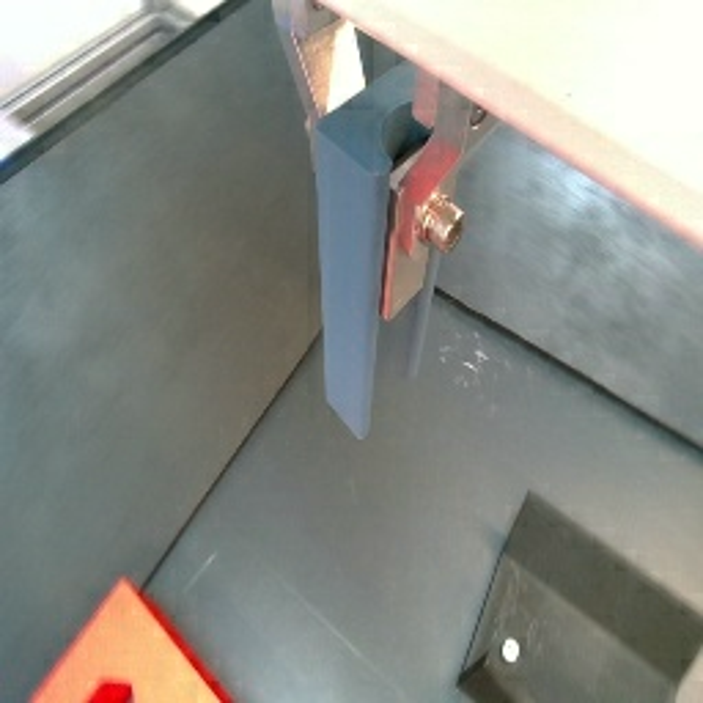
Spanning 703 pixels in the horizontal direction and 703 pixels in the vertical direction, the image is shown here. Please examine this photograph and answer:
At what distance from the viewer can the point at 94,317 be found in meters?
0.29

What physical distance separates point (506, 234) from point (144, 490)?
34.7 cm

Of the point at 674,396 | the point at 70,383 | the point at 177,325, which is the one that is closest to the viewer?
the point at 70,383

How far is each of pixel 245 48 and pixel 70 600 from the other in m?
0.34

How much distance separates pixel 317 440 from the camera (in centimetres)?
36.7

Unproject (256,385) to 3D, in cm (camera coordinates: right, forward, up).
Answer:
(-7.4, 36.7, -2.0)

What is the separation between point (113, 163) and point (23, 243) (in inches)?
2.83

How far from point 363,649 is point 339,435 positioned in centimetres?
12.6

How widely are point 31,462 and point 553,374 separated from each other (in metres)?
0.41

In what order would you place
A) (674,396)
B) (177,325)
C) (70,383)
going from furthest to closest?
(674,396) → (177,325) → (70,383)

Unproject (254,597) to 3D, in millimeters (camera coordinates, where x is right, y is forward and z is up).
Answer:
(-65, 312, -133)

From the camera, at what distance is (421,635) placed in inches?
11.74

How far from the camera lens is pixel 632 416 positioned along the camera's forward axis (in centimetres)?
37.0

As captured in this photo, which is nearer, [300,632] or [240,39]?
[300,632]

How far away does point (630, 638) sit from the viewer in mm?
284

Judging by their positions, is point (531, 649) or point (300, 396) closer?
point (531, 649)

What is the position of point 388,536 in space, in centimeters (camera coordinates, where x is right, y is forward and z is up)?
(3.5, 32.9, -10.5)

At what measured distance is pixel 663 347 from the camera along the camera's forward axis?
35.2cm

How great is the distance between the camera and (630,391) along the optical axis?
0.36 metres

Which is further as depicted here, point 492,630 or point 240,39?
point 240,39

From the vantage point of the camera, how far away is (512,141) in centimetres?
39.2

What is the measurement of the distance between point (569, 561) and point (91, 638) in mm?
311

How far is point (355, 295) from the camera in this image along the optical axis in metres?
0.14
